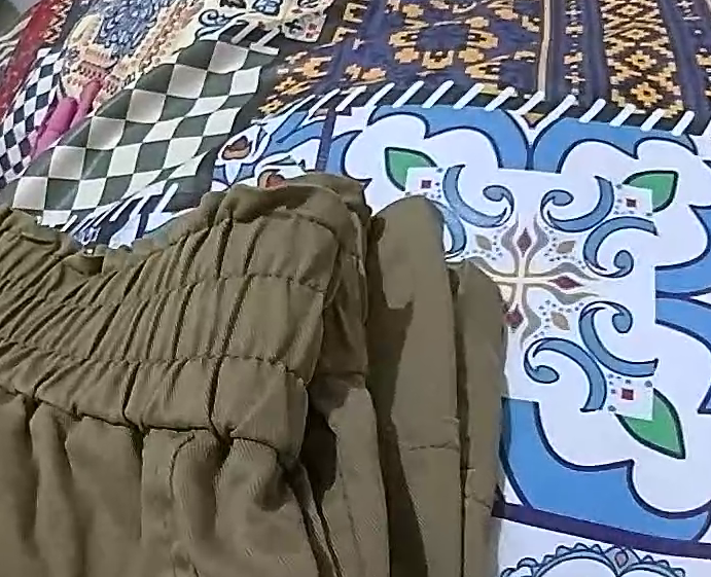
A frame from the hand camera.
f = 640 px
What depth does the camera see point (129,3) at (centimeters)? 38.9
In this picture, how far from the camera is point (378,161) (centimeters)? 20.2
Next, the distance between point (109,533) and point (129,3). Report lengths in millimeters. 389
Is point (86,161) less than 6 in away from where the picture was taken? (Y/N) N
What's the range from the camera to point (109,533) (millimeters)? 108
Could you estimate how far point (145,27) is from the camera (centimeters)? 33.9
